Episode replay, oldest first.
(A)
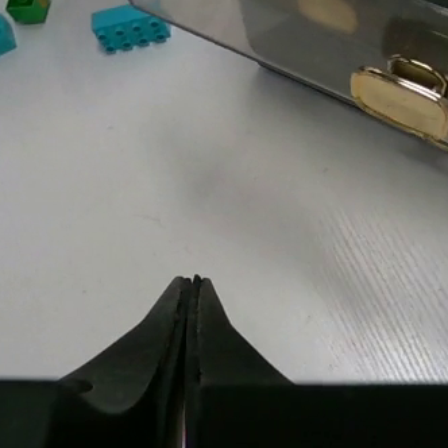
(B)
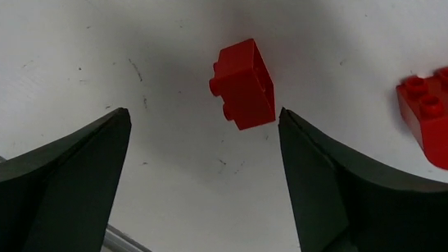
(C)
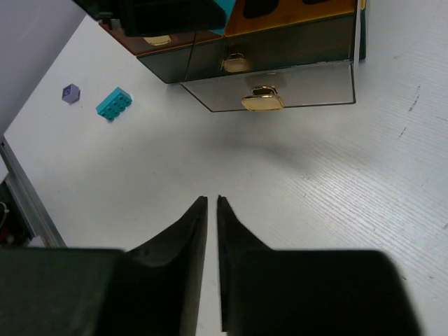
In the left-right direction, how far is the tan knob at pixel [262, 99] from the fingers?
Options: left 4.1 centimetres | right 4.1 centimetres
right 4.1 centimetres
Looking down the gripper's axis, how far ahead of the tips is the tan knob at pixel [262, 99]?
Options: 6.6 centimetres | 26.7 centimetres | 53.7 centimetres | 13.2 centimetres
13.2 centimetres
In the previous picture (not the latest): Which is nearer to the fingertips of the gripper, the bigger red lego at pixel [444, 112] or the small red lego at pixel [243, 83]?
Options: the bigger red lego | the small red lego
the small red lego
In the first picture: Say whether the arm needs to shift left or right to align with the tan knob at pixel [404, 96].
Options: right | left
right
